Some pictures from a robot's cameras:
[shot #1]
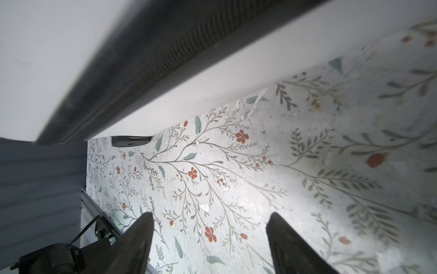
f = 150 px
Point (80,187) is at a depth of 21.8 inches.
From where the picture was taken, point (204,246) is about 7.9 inches away.
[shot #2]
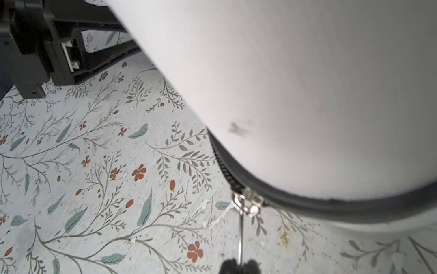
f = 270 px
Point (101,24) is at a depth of 7.6 inches.
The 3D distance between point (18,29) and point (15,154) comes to 12.9 inches.
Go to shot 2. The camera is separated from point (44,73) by 7.6 inches.
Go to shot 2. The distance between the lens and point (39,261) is 11.8 inches.
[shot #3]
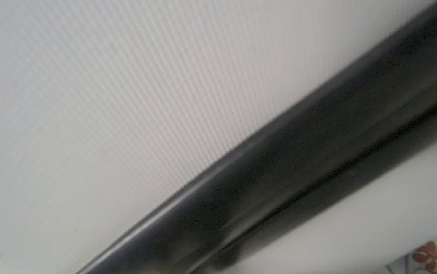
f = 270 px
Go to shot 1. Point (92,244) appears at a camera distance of 13.1 inches.
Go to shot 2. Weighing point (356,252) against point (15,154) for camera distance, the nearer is point (356,252).
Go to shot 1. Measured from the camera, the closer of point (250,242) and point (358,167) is point (358,167).
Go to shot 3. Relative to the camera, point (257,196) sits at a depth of 2.6 inches.
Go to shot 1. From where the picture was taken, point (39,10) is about 1.8 inches away.
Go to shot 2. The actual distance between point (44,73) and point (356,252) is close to 9.0 inches.
